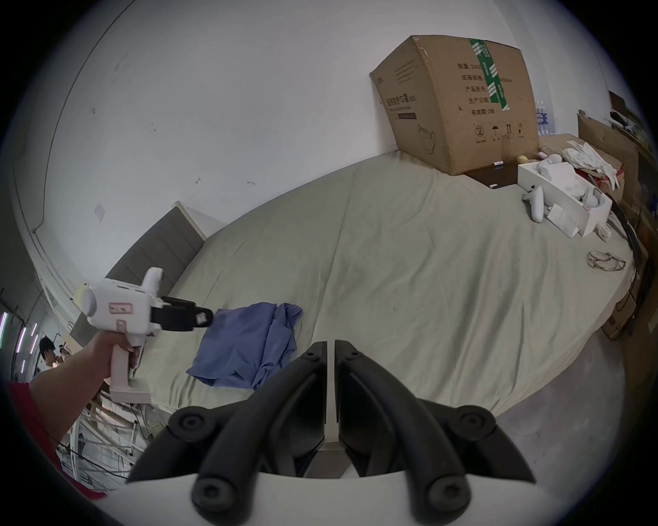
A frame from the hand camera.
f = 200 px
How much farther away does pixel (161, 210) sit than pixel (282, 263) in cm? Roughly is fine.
approximately 60 centimetres
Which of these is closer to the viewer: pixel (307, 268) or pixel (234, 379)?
pixel (234, 379)
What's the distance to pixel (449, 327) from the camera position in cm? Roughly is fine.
approximately 24 centimetres
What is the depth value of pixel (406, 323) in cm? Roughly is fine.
approximately 27 centimetres
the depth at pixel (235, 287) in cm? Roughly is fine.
approximately 55 centimetres
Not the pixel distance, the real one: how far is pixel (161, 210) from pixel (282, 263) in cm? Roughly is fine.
approximately 140 centimetres
